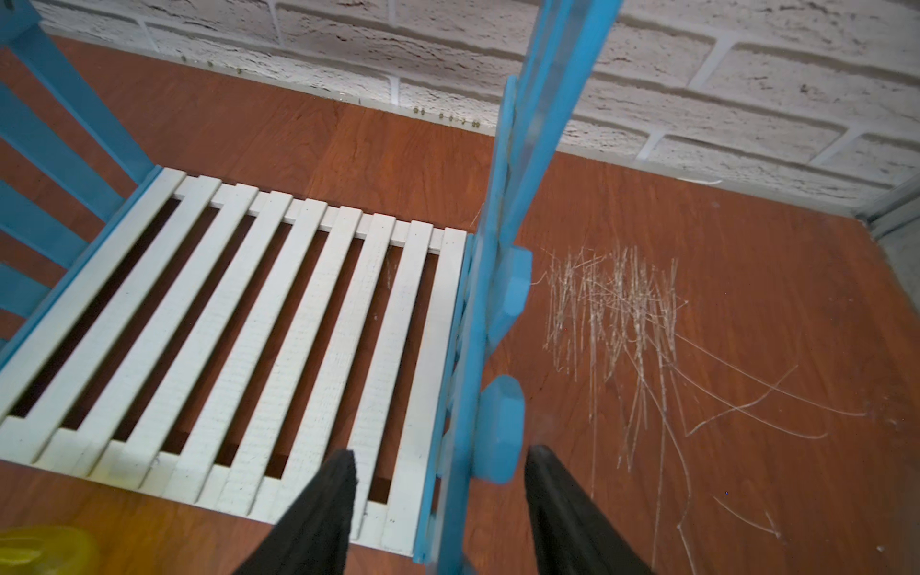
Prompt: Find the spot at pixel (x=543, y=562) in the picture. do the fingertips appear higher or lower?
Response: Higher

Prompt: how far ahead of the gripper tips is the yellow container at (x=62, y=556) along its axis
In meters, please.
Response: 0.025 metres

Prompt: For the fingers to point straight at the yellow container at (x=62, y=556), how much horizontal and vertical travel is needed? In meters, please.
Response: Left: 0.195 metres, down: 0.102 metres

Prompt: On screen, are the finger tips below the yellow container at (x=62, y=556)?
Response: No

